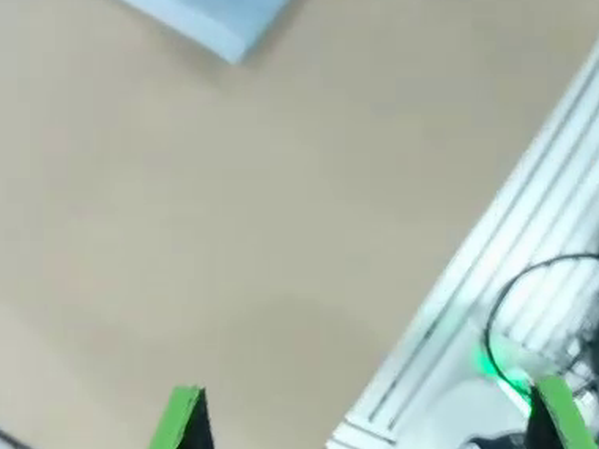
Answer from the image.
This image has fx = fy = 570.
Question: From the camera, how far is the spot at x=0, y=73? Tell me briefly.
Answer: 439 mm.

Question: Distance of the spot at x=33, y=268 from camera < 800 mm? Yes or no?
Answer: yes

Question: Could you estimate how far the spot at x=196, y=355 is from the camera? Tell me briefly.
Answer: 502 mm.

